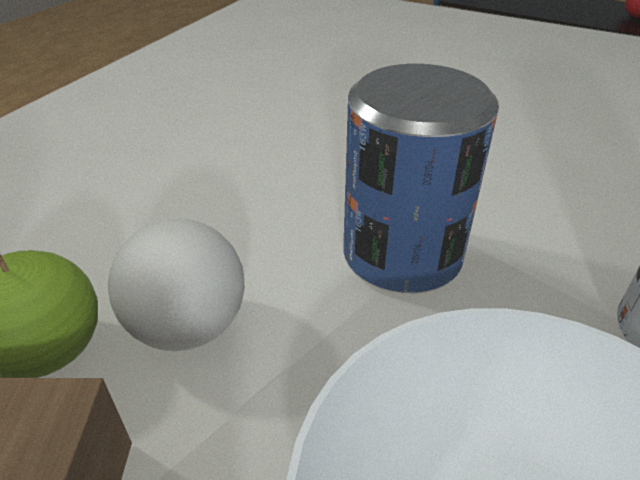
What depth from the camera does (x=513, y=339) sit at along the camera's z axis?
0.815 ft

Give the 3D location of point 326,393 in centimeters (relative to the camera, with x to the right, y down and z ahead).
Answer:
(0.3, 6.1, 21.5)

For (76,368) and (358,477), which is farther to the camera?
(76,368)

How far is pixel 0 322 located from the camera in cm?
23.4

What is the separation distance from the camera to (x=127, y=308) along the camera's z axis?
246 mm

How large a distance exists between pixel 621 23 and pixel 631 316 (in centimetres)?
88.6

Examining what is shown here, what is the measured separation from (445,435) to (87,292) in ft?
0.595

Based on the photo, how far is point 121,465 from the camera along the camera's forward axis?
9.05 inches

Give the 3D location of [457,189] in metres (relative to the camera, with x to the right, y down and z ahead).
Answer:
(0.067, -0.025, 0.264)

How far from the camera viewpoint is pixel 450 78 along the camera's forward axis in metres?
0.276

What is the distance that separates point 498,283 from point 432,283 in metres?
0.044

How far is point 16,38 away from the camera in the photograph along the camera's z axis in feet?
7.629

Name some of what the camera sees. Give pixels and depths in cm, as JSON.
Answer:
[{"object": "can", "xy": [414, 173], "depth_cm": 25.4}]

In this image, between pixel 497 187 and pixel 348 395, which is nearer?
pixel 348 395

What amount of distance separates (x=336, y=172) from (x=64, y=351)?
23.1 centimetres

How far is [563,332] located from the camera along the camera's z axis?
0.243m

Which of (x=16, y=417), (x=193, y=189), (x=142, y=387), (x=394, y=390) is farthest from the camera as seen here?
(x=193, y=189)

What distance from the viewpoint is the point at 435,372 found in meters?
0.246
